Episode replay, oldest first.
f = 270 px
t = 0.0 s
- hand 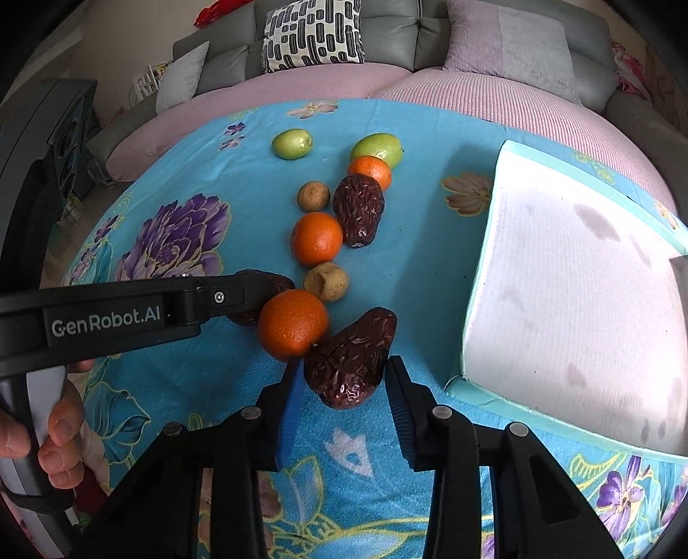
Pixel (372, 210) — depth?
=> around 16.7 centimeters
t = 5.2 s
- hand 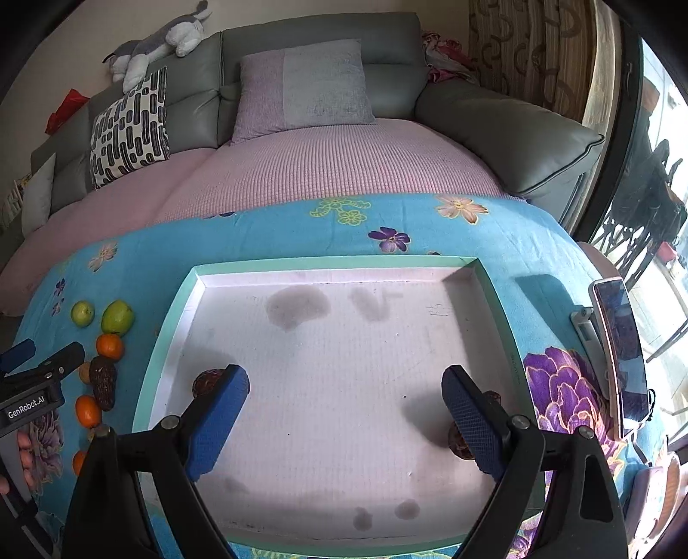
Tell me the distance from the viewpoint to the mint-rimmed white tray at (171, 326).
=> around 20.4 centimeters
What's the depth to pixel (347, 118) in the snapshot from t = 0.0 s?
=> around 29.9 centimeters
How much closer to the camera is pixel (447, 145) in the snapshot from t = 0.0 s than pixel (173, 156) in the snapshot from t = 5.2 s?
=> 43.2 centimeters
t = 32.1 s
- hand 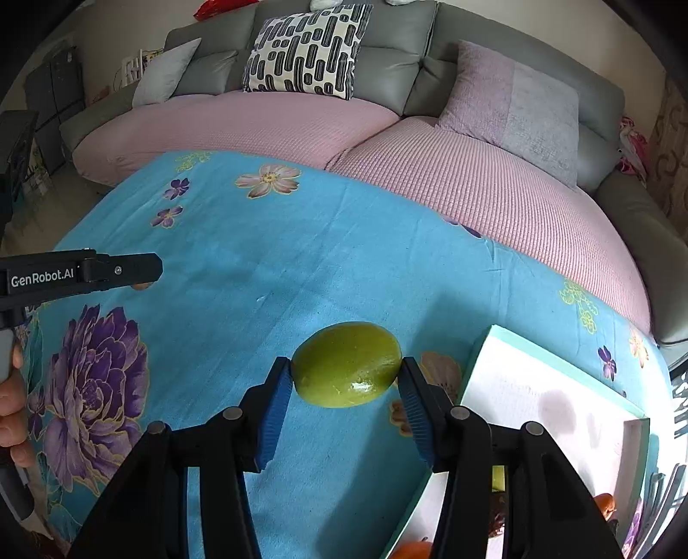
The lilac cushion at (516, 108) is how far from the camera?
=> around 41.7 centimeters
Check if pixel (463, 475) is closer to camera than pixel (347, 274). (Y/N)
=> Y
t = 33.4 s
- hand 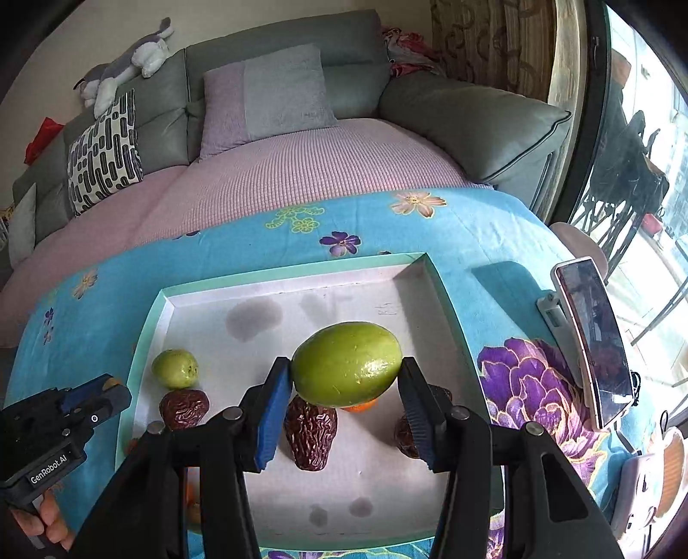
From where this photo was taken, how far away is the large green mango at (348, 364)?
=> around 10.3 centimeters
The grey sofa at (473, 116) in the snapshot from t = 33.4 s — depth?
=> around 40.7 centimeters
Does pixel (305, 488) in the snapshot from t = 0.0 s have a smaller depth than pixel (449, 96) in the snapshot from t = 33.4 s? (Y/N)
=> Y
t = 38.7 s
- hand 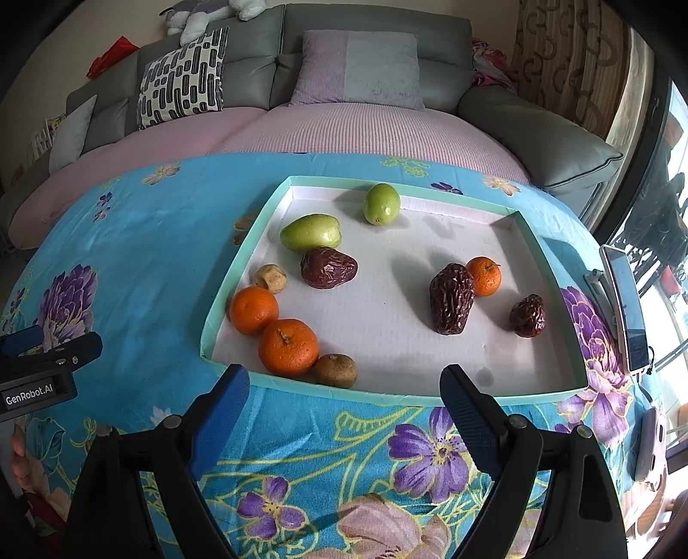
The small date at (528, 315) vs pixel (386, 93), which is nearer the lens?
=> the small date at (528, 315)
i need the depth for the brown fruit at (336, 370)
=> around 15.5 centimeters
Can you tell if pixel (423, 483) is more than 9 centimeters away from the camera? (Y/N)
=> Y
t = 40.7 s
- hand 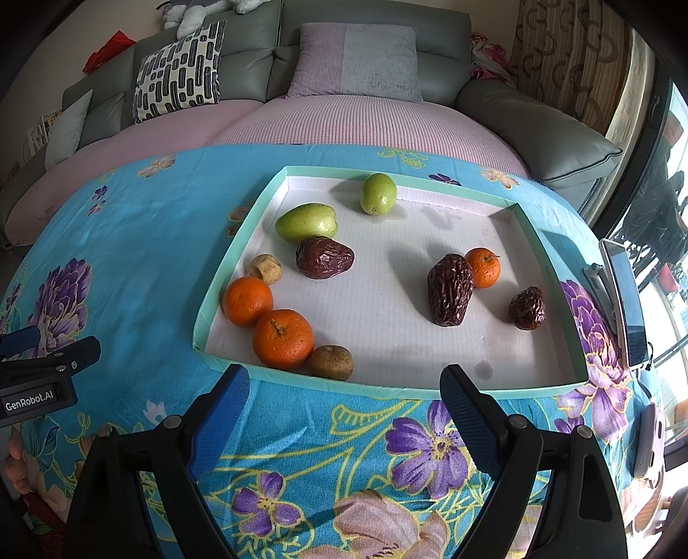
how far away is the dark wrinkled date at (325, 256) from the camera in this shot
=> around 19.7 centimeters
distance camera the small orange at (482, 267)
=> around 19.7 centimeters
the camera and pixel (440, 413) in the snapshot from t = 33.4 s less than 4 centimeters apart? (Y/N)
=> N
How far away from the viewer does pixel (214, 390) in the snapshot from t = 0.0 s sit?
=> around 13.2 centimeters
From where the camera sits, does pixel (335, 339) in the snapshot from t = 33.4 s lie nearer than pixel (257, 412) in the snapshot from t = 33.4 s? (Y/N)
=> N
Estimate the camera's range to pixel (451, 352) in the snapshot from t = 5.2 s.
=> around 20.1 centimeters
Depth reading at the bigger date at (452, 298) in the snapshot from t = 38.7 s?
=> around 18.6 centimeters
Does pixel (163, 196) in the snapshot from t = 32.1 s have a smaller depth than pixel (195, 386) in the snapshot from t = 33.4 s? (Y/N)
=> N
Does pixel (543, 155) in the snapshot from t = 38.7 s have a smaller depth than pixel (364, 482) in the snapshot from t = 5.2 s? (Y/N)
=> N
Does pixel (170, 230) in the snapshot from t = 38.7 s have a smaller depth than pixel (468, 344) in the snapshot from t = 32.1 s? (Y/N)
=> N
